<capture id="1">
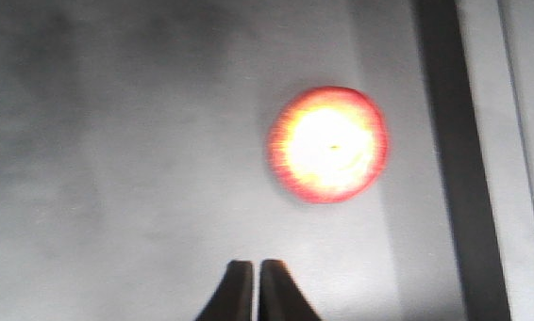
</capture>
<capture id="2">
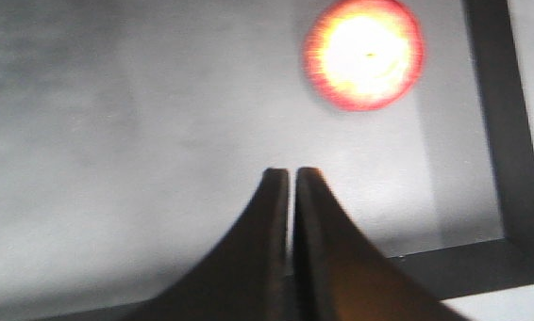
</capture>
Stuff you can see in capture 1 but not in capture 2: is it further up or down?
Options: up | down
up
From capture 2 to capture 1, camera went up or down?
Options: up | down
up
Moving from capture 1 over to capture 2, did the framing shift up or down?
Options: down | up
down
